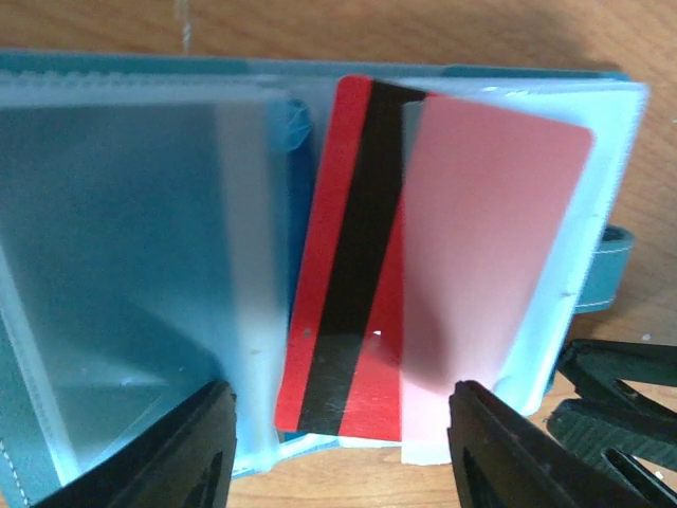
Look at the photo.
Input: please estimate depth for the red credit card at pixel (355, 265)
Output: It's roughly 87 millimetres from the lens.
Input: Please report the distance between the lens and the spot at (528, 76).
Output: Somewhere near 101 millimetres.
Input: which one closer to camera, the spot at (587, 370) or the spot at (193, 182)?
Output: Closer: the spot at (193, 182)
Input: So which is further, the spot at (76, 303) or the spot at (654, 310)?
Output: The spot at (654, 310) is further away.
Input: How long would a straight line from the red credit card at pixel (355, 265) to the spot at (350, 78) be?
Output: 36 millimetres or so.
